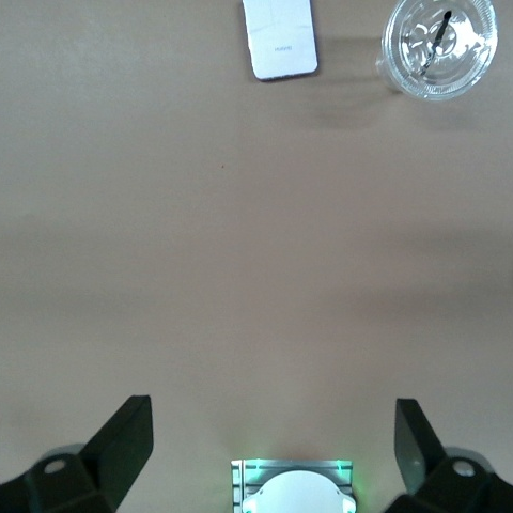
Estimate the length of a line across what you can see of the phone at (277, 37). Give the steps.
True size ≈ 7.6 cm
Edge pixels: (248, 41), (314, 32)
Size in pixels = sqrt((314 - 248)^2 + (41 - 32)^2) = 67 px
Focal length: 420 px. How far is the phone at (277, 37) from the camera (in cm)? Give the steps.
Distance from the camera = focal length * true size / size in pixels = 420 * 7.6 / 67 = 47.6 cm
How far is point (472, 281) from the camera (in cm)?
58.0
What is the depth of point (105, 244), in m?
0.551
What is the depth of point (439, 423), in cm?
65.7
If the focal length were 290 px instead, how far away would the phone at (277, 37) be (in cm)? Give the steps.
Distance from the camera = focal length * true size / size in pixels = 290 * 7.6 / 67 = 32.9 cm
